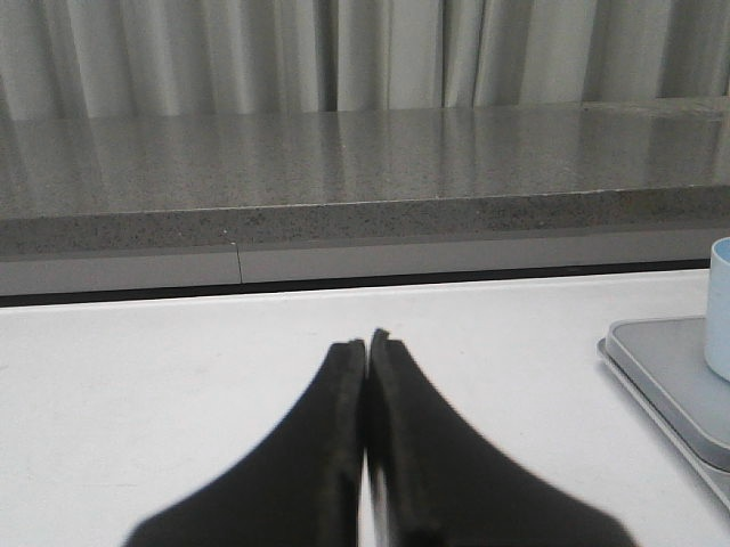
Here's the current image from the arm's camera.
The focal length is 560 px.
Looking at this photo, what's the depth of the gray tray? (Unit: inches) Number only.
15.5
